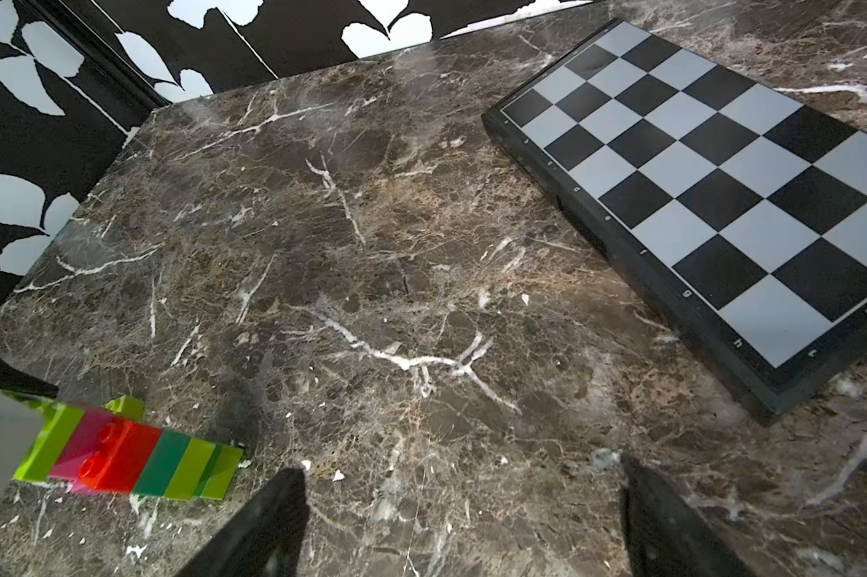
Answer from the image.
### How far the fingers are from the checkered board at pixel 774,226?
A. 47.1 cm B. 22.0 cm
B

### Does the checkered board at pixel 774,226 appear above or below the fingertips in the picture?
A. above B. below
A

